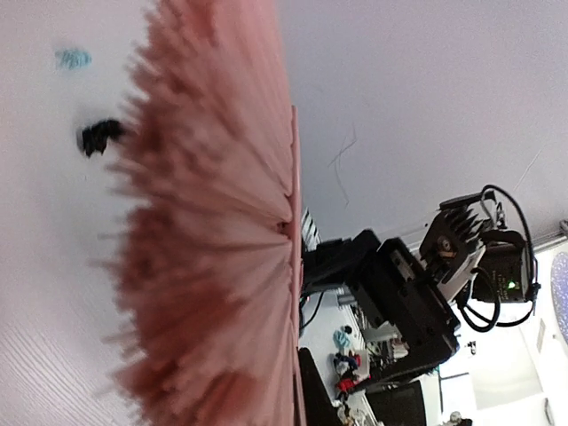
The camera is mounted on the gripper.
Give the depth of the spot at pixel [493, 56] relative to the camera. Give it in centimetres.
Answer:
49.4cm
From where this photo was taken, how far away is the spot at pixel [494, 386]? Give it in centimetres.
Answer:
328.9cm
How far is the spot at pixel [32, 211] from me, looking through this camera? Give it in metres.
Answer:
0.220m
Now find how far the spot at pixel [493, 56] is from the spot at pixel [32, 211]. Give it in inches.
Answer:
33.1in
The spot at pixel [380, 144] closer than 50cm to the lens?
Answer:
No
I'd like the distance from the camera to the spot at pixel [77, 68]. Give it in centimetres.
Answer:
29.7cm
